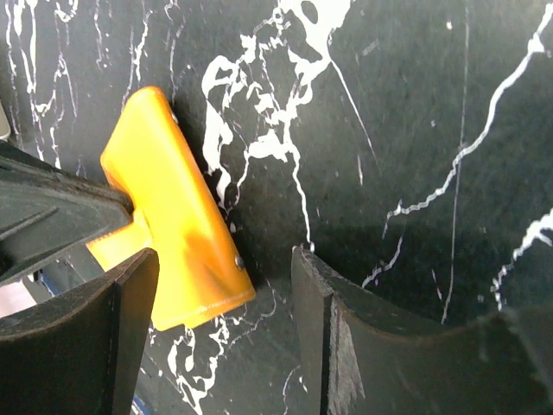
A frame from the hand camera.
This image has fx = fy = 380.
Operator: Given the surface at (166, 95) and the surface at (432, 51), return the one farther from the camera.
Robot: surface at (166, 95)
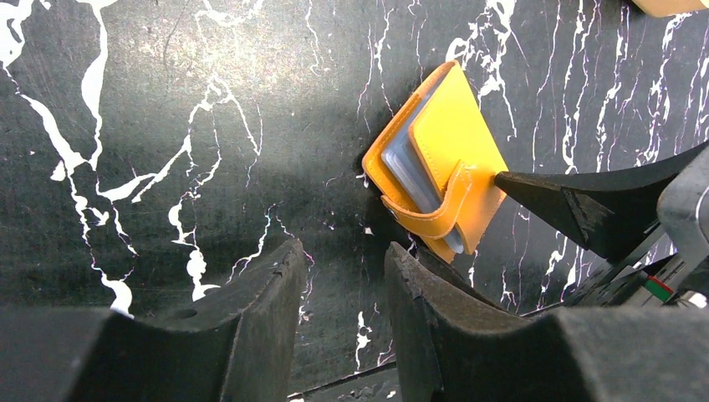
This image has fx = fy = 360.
Operator: Given the surface at (558, 90) and the surface at (319, 266), return the one farther from the camera.
Robot: surface at (558, 90)
